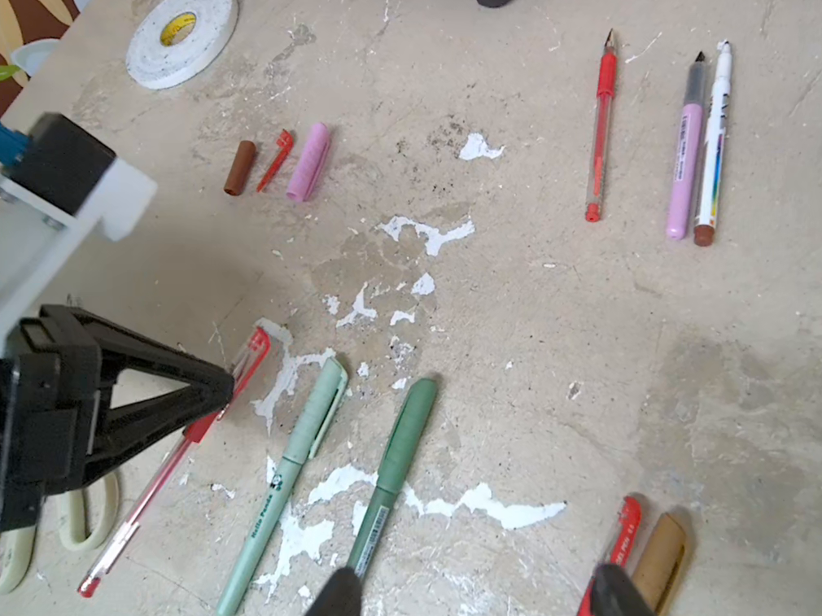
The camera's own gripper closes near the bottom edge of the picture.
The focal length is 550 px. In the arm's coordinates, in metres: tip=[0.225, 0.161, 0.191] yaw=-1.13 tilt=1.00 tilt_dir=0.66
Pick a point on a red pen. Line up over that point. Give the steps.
Red pen: at (137, 515)
Going straight down, the gripper lands at: (593, 604)
Error right in the image: about -0.269 m
Error up in the image: about 0.046 m
Image right, in the arm's axes = (cos(yaw), sin(yaw)) = (cos(-1.13), sin(-1.13)) = (0.427, -0.904)
Image up, in the arm's axes = (-sin(yaw), cos(yaw)) = (0.904, 0.427)
Move = error right * image right + error up * image up = -0.269 * (0.427, -0.904) + 0.046 * (0.904, 0.427) = (-0.073, 0.263) m
New position = tip + move = (0.225, 0.161) + (-0.073, 0.263) = (0.152, 0.424) m
Length of the move = sqrt((-0.073)^2 + 0.263^2) = 0.273 m
Lined up to begin with (within 0.02 m)? 0.273 >= 0.02, so no
